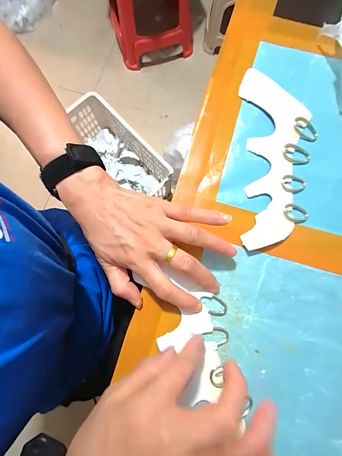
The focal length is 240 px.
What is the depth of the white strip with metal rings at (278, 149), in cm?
27.7
